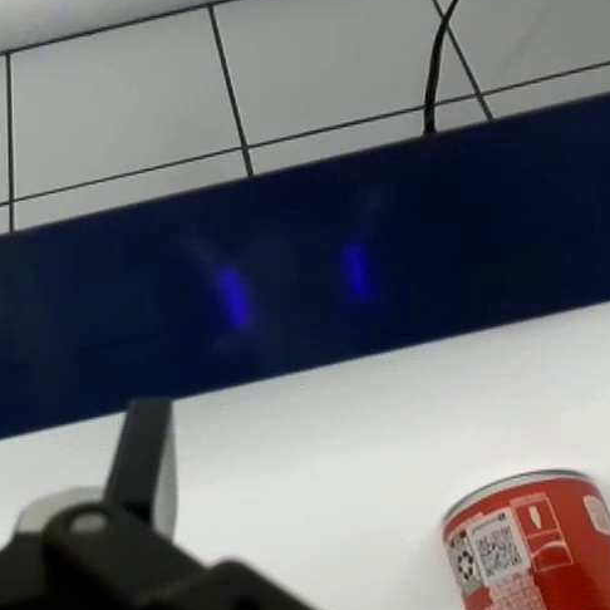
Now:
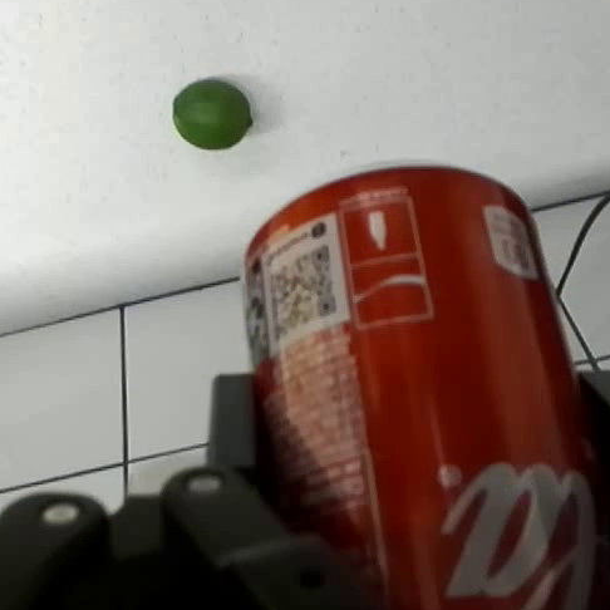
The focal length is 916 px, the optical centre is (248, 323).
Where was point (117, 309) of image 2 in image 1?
[3, 56]
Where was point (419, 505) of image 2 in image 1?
moved
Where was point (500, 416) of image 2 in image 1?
moved
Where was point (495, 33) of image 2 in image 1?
out of view
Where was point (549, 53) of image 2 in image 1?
out of view
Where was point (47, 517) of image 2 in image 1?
on the gripper
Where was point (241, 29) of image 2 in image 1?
out of view
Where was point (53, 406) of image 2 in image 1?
out of view
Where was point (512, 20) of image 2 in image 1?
out of view
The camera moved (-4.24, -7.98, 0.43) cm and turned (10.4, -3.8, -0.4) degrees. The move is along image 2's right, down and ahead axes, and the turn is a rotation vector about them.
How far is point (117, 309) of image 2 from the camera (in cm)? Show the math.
Same point in image 1: (3, 56)
Lens distortion: small
Corrected for the turn = (3, 56) rotated by (-10.4, 3.8, 0.4) degrees = (76, 230)
Parallax in y = 230 - 309 = -79 px
Pixels from centre = 230 - 323 = -93 px
Depth = (focal length · move down - pixels from centre · move ahead) / parallax = (916 · (-7.98) - (-93) · 0.43) / (-79) = (-7309.68 - (-39.99)) / (-79) = -7269.69 / (-79) = 92.0 cm
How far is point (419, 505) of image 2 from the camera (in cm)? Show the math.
Same point in image 1: it moved, so can't triangulate
Depth by eye ≈ 13.2 cm
